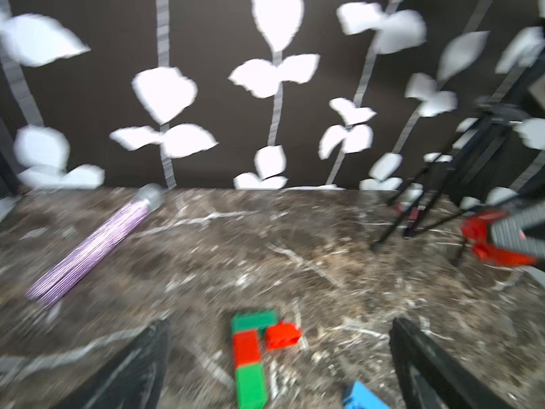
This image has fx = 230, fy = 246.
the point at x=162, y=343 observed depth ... 92 millimeters
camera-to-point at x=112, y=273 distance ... 378 millimeters
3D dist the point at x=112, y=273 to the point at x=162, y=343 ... 361 millimeters
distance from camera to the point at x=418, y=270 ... 502 millimeters
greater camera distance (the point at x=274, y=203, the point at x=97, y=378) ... The point at x=274, y=203
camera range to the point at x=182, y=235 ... 456 millimeters
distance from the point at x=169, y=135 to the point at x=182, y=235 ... 208 millimeters
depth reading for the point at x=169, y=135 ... 501 millimeters
